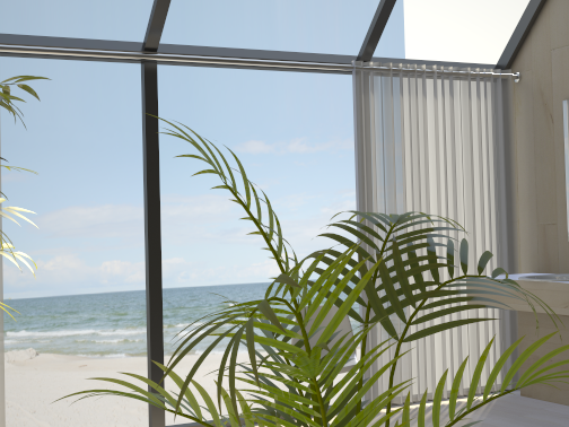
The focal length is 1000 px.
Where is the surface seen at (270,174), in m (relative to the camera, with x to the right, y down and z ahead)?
(-0.23, -0.64, 16.38)

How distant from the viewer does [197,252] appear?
16.1 meters

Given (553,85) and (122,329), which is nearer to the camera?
(553,85)

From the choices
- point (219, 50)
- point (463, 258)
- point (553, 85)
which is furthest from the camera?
point (553, 85)

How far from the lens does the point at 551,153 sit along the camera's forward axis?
6259 millimetres

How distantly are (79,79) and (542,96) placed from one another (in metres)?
10.6

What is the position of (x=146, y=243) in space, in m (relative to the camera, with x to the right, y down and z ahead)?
(-0.76, 0.16, 5.51)

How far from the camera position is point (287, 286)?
5.02ft

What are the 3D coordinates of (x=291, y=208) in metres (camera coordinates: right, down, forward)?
(0.12, -0.09, 16.42)

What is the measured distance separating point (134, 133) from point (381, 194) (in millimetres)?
10349

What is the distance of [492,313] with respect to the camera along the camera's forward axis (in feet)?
20.9

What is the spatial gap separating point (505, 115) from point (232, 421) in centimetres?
511

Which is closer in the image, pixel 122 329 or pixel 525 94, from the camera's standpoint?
pixel 525 94

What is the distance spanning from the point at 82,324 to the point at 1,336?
1081 centimetres

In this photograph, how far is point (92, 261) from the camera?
15.7 m

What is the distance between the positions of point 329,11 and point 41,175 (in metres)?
5.40

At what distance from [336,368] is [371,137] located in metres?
4.54

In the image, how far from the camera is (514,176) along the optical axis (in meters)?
6.46

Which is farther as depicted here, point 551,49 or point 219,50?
point 551,49

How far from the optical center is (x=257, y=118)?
16357 mm

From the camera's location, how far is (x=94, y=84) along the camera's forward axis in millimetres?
15714

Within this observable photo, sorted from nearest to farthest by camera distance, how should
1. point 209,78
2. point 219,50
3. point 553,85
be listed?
point 219,50 < point 553,85 < point 209,78

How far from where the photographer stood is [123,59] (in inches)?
213
